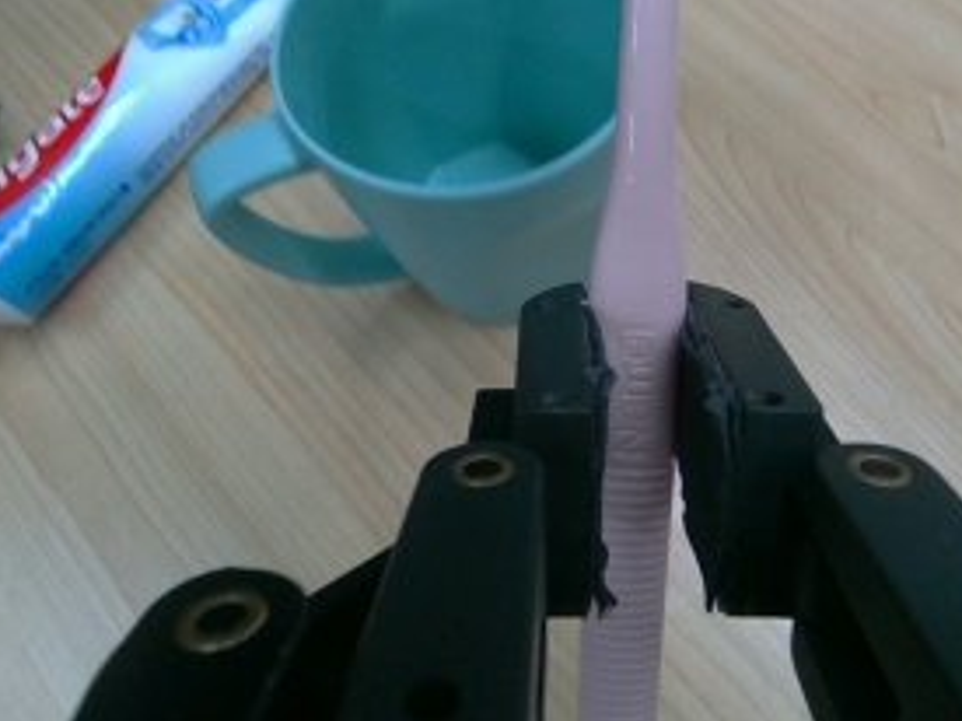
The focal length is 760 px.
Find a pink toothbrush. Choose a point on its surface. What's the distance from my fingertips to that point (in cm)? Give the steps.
Where the fingertips would meet: at (625, 348), depth ≈ 11.2 cm
Pink toothbrush: at (638, 236), depth ≈ 8.8 cm
Ahead = object depth - fingertip depth = 8.8 - 11.2 = -2.4 cm
Right of the fingertips ≈ 0.0 cm
Down from the fingertips ≈ -1.4 cm
Distance = √(ahead² + right² + down²) = √((-2.4)² + 0.0² + (-1.4)²) = 2.8 cm
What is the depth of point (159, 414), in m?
0.25
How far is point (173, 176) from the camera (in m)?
0.28
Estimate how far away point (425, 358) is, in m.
0.25
